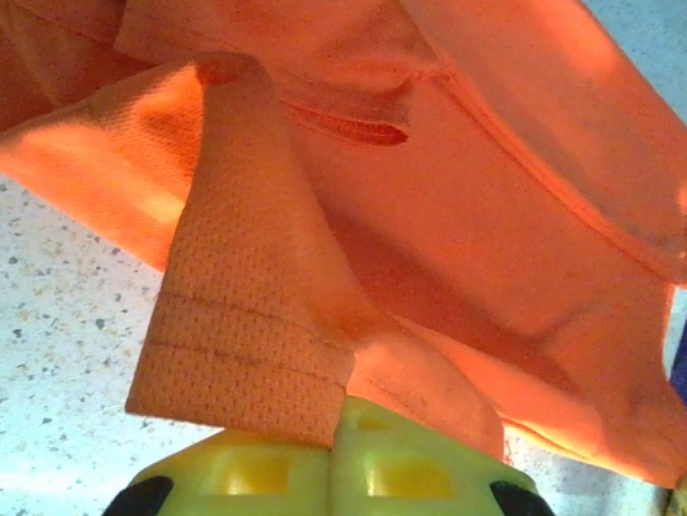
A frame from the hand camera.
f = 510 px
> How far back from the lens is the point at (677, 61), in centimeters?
around 45.2 centimeters
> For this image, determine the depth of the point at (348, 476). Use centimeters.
around 6.5 centimeters
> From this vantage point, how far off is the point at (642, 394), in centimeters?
around 42.7 centimeters
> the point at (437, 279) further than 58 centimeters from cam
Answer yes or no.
no
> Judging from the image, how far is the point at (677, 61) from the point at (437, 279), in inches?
around 13.6 inches
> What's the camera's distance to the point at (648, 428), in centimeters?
around 41.2 centimeters
